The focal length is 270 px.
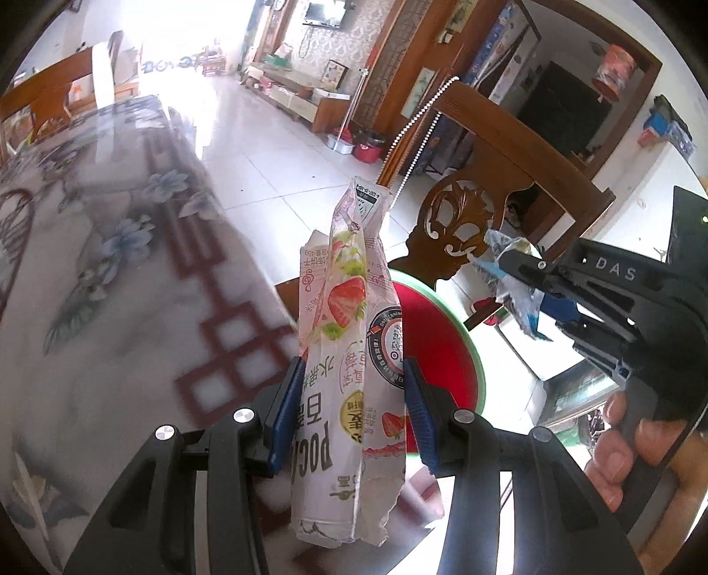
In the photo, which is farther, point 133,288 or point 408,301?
point 408,301

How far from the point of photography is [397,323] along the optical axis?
0.123 m

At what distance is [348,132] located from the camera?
1955 millimetres

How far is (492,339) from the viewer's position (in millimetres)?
1331

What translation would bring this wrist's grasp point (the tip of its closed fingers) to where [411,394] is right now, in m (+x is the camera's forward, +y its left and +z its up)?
(-0.031, -0.022, -0.003)

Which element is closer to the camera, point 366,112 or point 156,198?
point 156,198

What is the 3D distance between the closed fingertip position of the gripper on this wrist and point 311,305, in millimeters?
37

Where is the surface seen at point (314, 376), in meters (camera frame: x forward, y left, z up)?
(0.100, 0.015, -0.030)

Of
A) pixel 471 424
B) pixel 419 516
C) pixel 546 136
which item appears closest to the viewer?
pixel 471 424

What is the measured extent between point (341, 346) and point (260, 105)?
3192 millimetres

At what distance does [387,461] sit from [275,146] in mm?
2181

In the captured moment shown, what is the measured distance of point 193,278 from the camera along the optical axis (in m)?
0.179

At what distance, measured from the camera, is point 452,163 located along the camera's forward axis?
2.474 metres

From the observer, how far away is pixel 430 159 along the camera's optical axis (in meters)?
2.187

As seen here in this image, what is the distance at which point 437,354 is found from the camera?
38.3 cm

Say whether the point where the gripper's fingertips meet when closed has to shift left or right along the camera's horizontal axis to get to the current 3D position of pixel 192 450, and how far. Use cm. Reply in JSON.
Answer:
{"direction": "left", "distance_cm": 4.8}

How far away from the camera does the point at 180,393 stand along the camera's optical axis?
0.132 m

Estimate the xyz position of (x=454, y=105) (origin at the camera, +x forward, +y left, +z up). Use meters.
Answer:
(0.391, -0.188, 0.362)

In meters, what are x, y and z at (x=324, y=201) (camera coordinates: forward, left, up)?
(1.531, 0.177, 0.567)

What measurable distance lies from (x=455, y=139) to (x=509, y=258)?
8.367ft

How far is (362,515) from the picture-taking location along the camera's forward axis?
78mm

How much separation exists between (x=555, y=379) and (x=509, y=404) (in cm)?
51.2

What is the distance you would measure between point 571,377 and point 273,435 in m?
1.763

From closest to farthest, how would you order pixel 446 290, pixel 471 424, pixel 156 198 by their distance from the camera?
pixel 471 424
pixel 156 198
pixel 446 290

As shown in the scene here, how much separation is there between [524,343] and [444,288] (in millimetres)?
573

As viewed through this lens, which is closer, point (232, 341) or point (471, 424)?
point (471, 424)

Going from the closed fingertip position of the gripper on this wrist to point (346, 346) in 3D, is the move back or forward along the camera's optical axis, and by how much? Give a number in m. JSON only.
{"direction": "back", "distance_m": 0.032}
